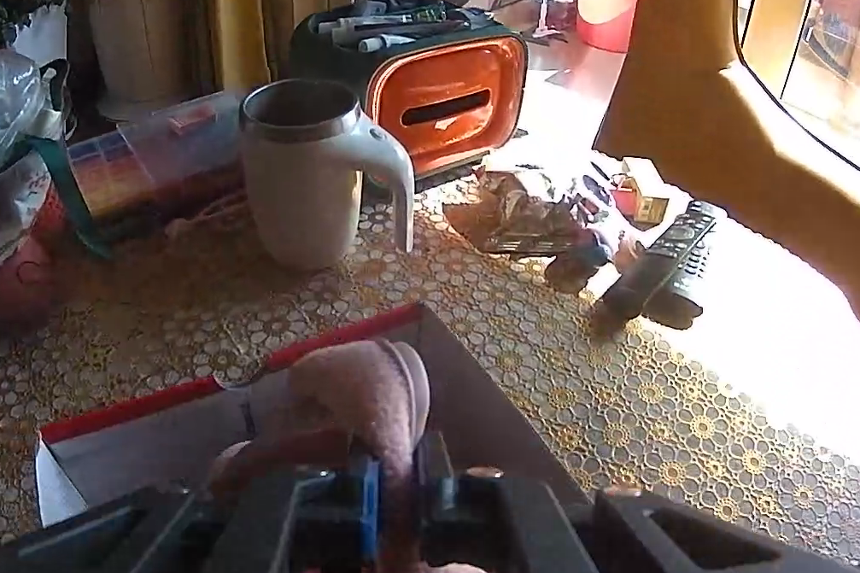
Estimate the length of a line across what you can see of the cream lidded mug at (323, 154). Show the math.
True size ≈ 13.5 cm
Edges: (306, 81), (346, 253)
Size in the image = √((346 − 306)² + (253 − 81)²) = 177 px
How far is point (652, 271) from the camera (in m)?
0.471
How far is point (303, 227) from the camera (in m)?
0.460
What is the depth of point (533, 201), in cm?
51.8
